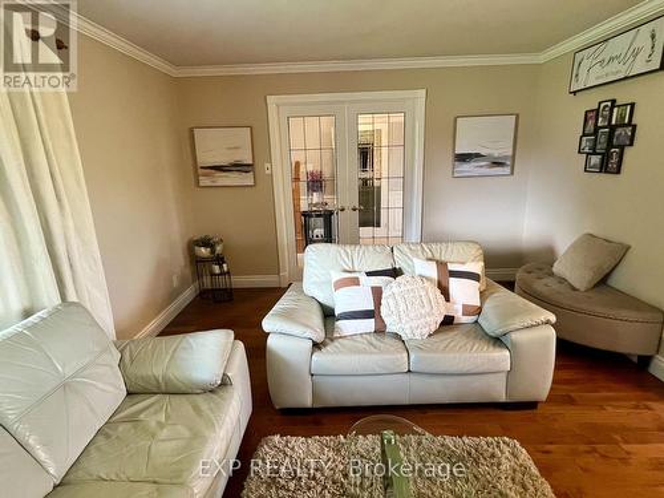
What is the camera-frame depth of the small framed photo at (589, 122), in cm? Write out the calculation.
Opposite edges: (591, 108), (588, 135)
Real span across the line of sight ≈ 22.7 cm
Span in pixels = √((591 - 588)² + (135 - 108)²) = 27 px
Focal length ≈ 360 px
Distance = focal length × real span / span in pixels = 360 × 22.7 / 27 = 302.7 cm
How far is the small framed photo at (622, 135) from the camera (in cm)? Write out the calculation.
Opposite edges: (612, 135), (635, 135)
Real span across the line of sight ≈ 17.2 cm
Span in pixels = 635 - 612 = 23 px
Distance = focal length × real span / span in pixels = 360 × 17.2 / 23 = 269.2 cm
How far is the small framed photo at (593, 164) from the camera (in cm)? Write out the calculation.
Opposite edges: (584, 163), (603, 163)
Real span across the line of sight ≈ 15.6 cm
Span in pixels = 603 - 584 = 19 px
Distance = focal length × real span / span in pixels = 360 × 15.6 / 19 = 295.6 cm
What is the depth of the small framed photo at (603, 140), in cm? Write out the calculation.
Opposite edges: (604, 127), (601, 153)
Real span across the line of sight ≈ 20.6 cm
Span in pixels = √((604 - 601)² + (153 - 127)²) = 26 px
Distance = focal length × real span / span in pixels = 360 × 20.6 / 26 = 285.2 cm
